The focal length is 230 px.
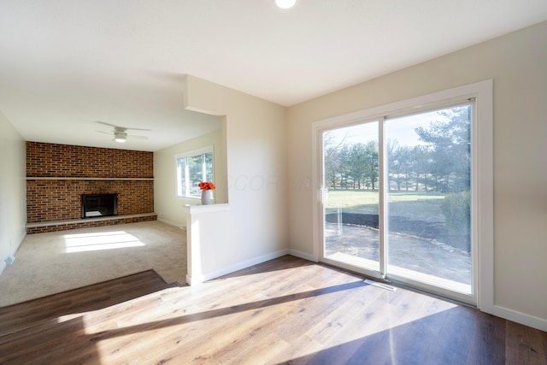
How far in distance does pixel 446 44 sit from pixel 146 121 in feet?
15.6

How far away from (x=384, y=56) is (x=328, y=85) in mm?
779

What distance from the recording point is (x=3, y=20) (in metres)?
1.65

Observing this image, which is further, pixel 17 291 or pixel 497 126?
pixel 17 291

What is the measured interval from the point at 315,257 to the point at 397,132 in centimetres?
205

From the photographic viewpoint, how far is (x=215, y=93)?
290 cm

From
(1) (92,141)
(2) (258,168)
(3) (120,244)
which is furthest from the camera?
(1) (92,141)

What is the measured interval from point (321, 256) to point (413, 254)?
1227 mm

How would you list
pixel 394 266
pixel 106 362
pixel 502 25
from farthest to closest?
pixel 394 266
pixel 502 25
pixel 106 362

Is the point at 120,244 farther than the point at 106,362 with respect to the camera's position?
Yes

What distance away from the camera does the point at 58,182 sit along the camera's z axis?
261 inches

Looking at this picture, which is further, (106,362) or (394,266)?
(394,266)

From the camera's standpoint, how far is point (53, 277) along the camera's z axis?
3189 millimetres

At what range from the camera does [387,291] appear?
2.51 meters

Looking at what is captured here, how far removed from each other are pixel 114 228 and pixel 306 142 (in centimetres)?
625

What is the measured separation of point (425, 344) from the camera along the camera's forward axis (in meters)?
1.70

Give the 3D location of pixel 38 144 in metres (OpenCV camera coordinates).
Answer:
(-6.55, -1.05, 6.32)

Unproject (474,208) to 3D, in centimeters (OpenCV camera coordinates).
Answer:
(191, 24, 216)

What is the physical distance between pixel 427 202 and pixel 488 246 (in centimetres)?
62

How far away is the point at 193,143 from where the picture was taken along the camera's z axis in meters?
6.01

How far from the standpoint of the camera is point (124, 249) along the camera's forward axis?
4.47 metres

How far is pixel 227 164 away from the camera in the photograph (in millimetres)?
3031

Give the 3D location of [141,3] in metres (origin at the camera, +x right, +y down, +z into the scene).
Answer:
(-0.91, -1.23, 1.56)
